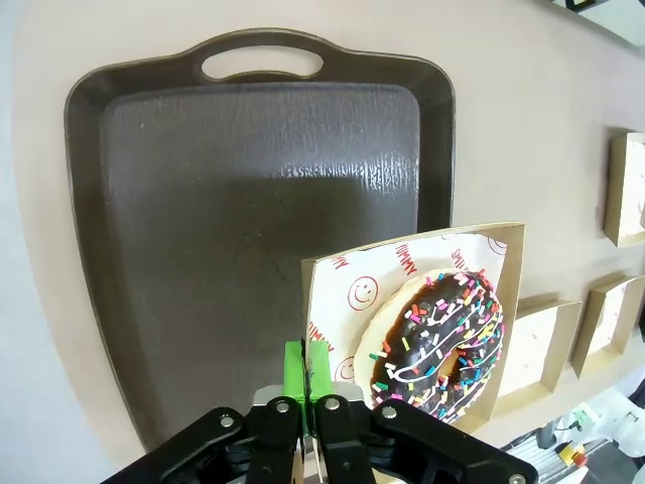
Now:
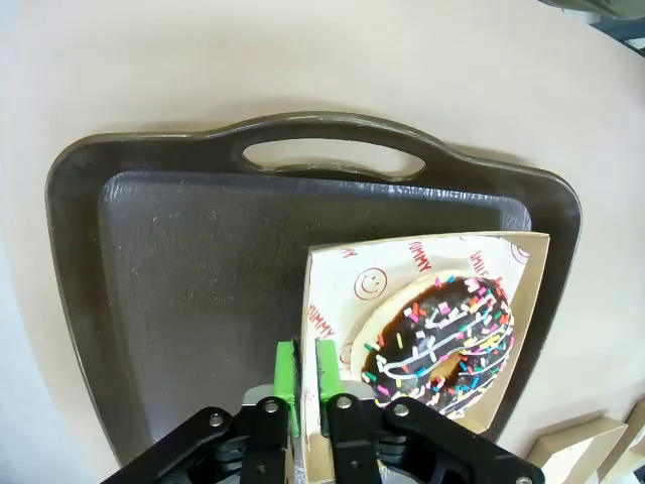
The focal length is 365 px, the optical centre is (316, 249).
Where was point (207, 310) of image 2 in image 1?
[183, 192]
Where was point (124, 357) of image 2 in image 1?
[118, 253]
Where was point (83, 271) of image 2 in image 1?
[87, 172]
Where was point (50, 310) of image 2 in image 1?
[55, 224]
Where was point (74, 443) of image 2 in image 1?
[72, 373]
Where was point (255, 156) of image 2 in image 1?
[210, 68]
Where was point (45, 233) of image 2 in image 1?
[54, 157]
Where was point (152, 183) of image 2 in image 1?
[139, 101]
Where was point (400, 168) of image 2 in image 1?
[309, 69]
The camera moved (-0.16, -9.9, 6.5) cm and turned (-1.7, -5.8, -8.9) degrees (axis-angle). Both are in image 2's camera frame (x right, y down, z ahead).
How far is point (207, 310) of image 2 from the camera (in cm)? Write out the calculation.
In image 1: (183, 192)
Lens distortion: too large to triangulate
Depth ≈ 20.4 cm
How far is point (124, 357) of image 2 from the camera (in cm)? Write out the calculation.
In image 1: (118, 253)
Lens distortion: too large to triangulate
Depth ≈ 21.2 cm
